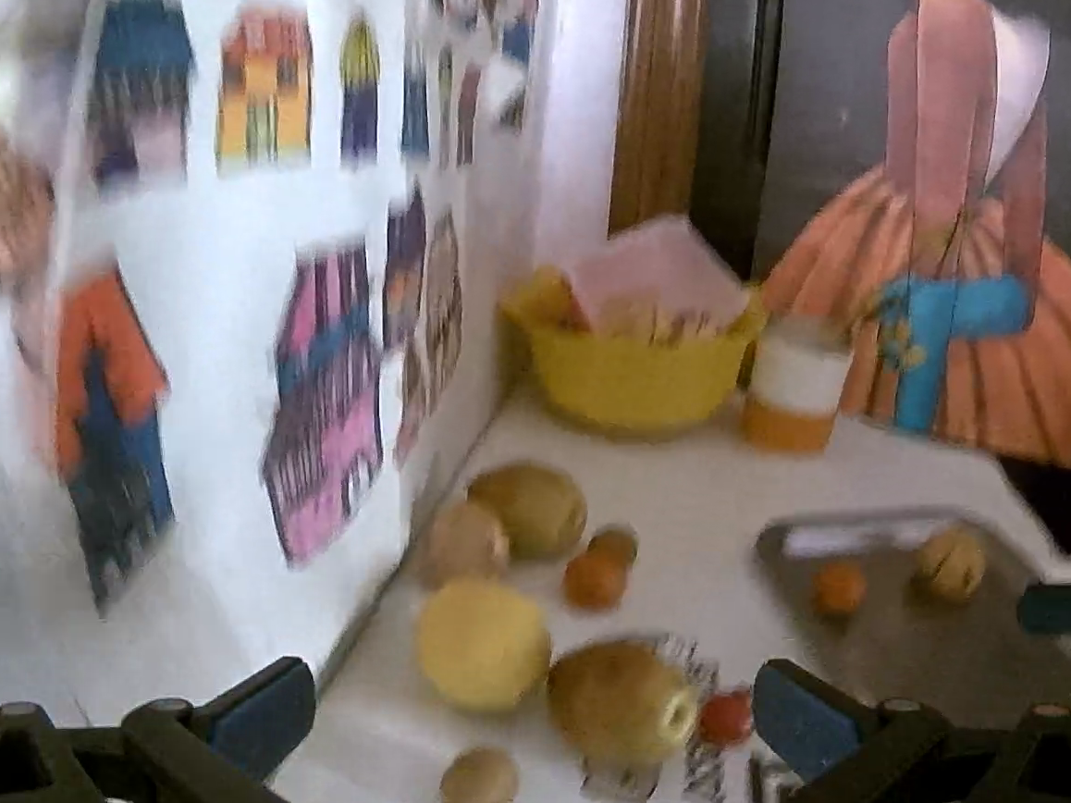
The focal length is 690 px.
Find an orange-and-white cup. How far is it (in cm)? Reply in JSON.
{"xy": [803, 358], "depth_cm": 49.6}
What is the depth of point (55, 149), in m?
0.10
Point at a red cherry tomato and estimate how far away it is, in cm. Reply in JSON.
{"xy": [725, 722], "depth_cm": 27.4}
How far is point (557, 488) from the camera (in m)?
0.38
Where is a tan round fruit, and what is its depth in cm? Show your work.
Position in the image: (479, 634)
Opposite edges: (415, 645), (550, 645)
Span in pixels = 550 - 415 = 135 px
Real span: about 5.5 cm
Depth = focal length * real span / span in pixels = 690 * 5.5 / 135 = 28.1 cm
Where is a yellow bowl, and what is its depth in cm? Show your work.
Position in the image: (612, 384)
Opposite edges: (529, 345), (740, 370)
Span in pixels = sqrt((740 - 529)^2 + (370 - 345)^2) = 212 px
Real span: about 16.6 cm
Depth = focal length * real span / span in pixels = 690 * 16.6 / 212 = 54.0 cm
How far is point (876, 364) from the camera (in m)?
0.83
